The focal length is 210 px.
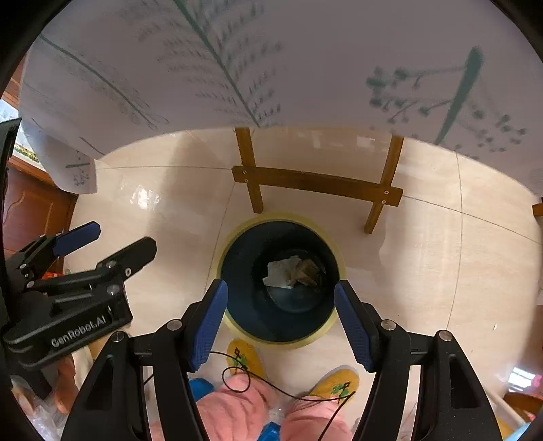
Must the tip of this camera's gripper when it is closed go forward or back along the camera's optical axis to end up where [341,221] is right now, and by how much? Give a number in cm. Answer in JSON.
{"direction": "forward", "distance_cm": 51.5}

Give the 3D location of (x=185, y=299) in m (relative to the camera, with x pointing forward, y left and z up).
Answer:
(0.734, 0.366, -0.270)

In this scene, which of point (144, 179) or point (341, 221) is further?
point (144, 179)

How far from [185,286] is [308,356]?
1.719 feet

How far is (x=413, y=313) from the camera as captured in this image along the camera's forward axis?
0.522 metres

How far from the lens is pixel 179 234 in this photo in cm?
79.5

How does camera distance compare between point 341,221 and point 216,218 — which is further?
point 216,218

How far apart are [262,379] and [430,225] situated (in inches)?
28.99

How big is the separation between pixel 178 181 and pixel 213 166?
0.192 m

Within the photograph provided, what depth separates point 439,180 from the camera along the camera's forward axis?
0.576 meters

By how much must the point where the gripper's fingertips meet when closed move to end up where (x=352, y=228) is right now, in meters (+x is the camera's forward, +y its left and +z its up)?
(0.501, -0.232, 0.043)

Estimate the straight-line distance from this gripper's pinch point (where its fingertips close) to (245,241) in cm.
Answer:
35.0

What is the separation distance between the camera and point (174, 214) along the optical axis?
0.819 m

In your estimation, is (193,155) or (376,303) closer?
(376,303)

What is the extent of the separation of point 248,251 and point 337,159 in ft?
1.507

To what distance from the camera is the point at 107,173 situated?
1.071 meters

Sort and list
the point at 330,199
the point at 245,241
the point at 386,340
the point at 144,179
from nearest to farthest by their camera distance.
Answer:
the point at 386,340 < the point at 245,241 < the point at 330,199 < the point at 144,179

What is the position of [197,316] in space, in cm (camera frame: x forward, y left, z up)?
(8.4, 3.6, -3.9)

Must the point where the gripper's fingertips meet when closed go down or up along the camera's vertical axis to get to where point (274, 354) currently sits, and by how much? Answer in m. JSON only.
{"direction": "down", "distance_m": 0.353}

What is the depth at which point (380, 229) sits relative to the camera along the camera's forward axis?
60.5cm

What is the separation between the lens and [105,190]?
3.379 ft

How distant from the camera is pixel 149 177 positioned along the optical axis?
91.3cm

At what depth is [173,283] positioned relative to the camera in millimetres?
759

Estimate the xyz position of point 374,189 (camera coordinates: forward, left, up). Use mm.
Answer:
(451, -229, 98)

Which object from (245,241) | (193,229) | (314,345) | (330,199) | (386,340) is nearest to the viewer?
(386,340)

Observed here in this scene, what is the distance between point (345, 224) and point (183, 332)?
0.622 metres

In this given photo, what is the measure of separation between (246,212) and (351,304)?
0.667 metres
